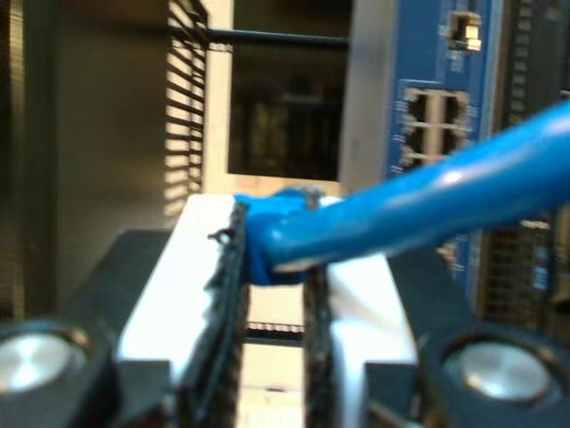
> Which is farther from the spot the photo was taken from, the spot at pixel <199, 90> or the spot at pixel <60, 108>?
spot at pixel <199, 90>
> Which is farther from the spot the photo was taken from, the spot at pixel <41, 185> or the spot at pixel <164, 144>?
spot at pixel <164, 144>
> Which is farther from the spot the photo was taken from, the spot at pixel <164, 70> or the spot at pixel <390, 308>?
spot at pixel <164, 70>
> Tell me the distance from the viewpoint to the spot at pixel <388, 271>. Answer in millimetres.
85
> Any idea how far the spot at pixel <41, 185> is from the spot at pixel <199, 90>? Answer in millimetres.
337
